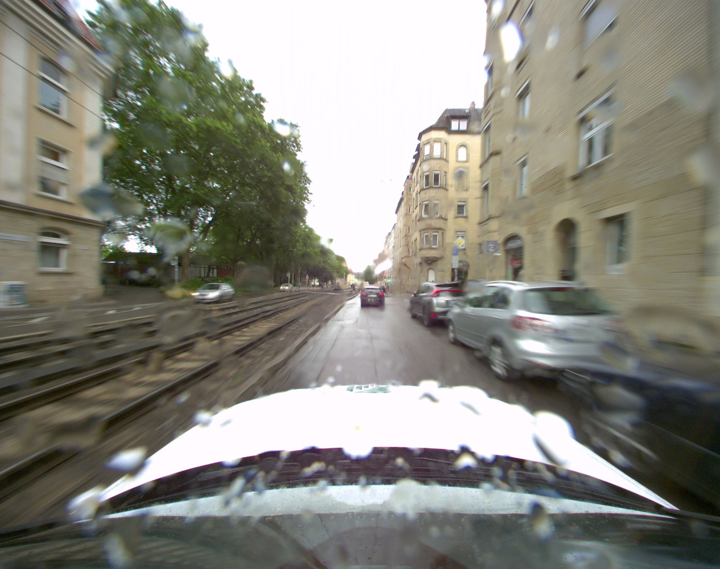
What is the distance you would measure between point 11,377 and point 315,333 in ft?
18.3

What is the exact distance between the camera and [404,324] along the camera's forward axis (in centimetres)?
1015

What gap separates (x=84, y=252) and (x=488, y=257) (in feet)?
75.3

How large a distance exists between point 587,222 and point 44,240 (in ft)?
77.5

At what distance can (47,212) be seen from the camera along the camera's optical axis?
13398 millimetres

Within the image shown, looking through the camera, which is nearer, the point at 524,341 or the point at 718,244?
the point at 524,341

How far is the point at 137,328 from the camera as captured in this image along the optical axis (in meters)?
8.64

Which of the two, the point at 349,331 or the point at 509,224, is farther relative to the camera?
the point at 509,224

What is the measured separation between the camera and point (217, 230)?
39.2 m

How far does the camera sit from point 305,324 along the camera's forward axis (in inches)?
397

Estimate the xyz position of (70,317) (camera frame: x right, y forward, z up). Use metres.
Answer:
(-11.76, 10.76, -1.39)

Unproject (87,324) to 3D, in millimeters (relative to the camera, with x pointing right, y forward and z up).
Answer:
(-9637, 9359, -1412)

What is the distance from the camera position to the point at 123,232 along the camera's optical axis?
33.9 m

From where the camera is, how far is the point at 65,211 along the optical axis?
1446 cm

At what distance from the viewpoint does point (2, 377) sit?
3.78 metres

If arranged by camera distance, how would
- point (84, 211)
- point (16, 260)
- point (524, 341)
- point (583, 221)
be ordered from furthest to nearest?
point (84, 211), point (16, 260), point (583, 221), point (524, 341)

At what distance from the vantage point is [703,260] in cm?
544

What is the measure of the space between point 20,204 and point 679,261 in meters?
24.0

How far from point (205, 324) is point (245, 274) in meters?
53.6

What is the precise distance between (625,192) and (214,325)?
41.1 ft

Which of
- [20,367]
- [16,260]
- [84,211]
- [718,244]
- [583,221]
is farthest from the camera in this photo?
[84,211]

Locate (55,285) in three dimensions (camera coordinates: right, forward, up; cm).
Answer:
(-1617, 1409, -15)

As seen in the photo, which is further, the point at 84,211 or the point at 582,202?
the point at 84,211
